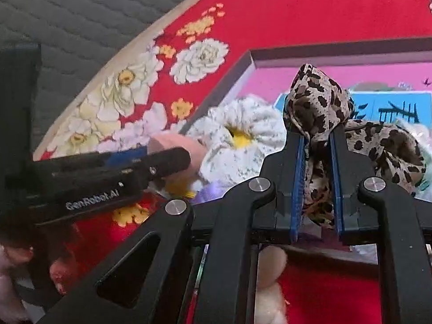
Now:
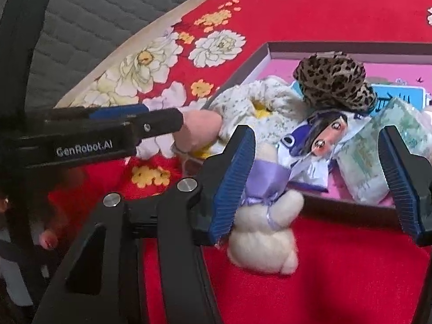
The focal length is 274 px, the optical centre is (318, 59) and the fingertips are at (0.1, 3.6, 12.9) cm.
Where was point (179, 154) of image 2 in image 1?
[156, 190]
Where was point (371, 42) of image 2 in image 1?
[368, 41]
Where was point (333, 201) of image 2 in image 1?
[325, 252]
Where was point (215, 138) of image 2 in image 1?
[195, 175]
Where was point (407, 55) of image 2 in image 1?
[411, 52]
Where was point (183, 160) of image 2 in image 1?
[161, 196]
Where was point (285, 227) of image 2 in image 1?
[270, 283]
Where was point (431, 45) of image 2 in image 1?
out of view
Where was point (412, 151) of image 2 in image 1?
[421, 196]
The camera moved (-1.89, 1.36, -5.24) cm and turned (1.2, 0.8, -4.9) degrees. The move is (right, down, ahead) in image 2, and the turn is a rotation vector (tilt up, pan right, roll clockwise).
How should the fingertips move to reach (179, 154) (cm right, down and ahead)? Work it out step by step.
In image 1: (156, 190)
Lens distortion: too large to triangulate
Depth ≈ 23.3 cm
Right of the camera ≈ -13.7 cm
Down from the camera ≈ 9.3 cm
From the fingertips = (right, down, depth) − fingertips = (-13.7, 9.3, 23.3) − (0.1, 3.6, 12.9) = (-13.8, 5.7, 10.4) cm
Between the fingers? no
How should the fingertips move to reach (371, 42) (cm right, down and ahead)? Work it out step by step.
In image 1: (368, 41)
Lens distortion: small
Without the rotation = (368, 41) rotated by (-1.2, -0.8, 4.9) degrees = (365, 51)
Disparity in y = 51 − 42 = 9 px, too small to triangulate
Depth ≈ 36.2 cm
Right of the camera = (x − centre x) × depth ÷ focal length = (371 − 318) × 36.2 ÷ 274 = 7.0 cm
Down from the camera = (y − centre y) × depth ÷ focal length = (42 − 59) × 36.2 ÷ 274 = -2.2 cm
From the fingertips = (right, down, depth) − fingertips = (7.0, -2.2, 36.2) − (0.1, 3.6, 12.9) = (6.9, -5.8, 23.3) cm
Between the fingers? no
